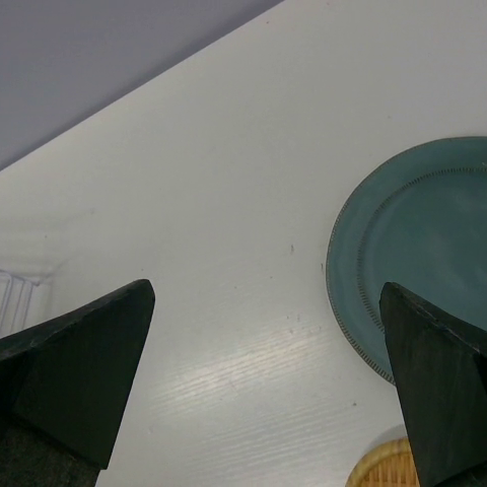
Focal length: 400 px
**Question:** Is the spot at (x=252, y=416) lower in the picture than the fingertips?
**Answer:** Yes.

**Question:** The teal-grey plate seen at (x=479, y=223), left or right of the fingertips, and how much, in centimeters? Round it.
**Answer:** Roughly 17 cm to the right for the teal-grey plate seen at (x=479, y=223).

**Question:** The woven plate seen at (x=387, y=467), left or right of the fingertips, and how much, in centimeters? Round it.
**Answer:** Roughly 9 cm to the right for the woven plate seen at (x=387, y=467).

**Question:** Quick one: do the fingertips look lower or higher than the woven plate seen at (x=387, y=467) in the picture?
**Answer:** In the picture, the fingertips appear higher than the woven plate seen at (x=387, y=467).

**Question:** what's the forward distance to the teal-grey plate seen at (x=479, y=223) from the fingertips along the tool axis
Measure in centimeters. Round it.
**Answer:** Roughly 14 cm ahead of the tips.

